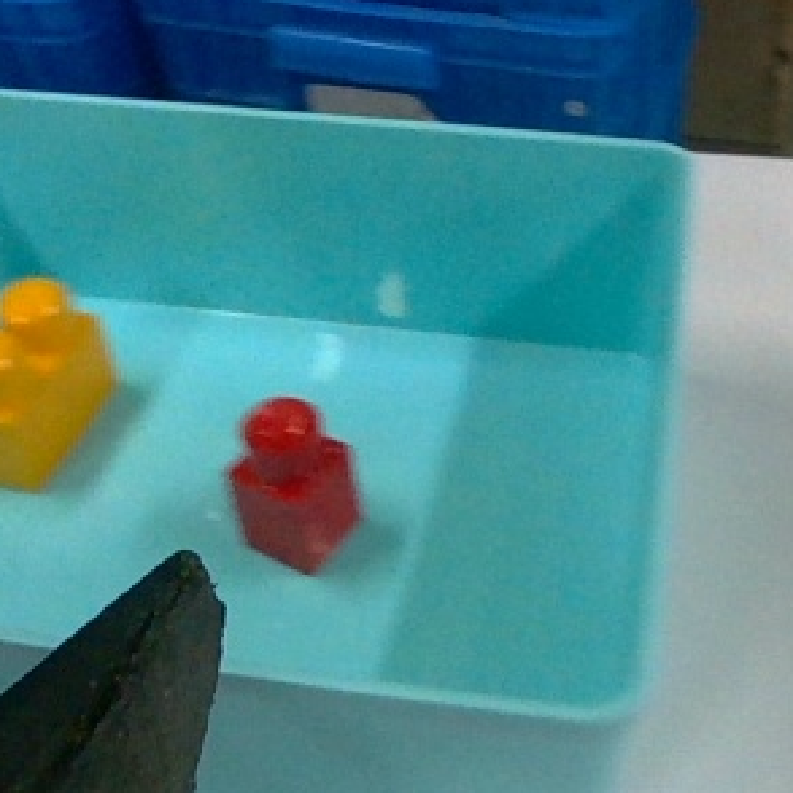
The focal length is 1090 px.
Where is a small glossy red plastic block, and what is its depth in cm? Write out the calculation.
Location: (292, 486)
Endpoints: (243, 533), (336, 440)
Size in the image = √((336 - 243)² + (533 - 440)²) = 132 px
Actual size ≈ 4.6 cm
Depth = focal length × actual size / size in the image = 1090 × 4.6 / 132 = 38.0 cm
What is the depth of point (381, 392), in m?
0.441
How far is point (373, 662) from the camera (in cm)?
34.6
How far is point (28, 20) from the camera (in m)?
0.646
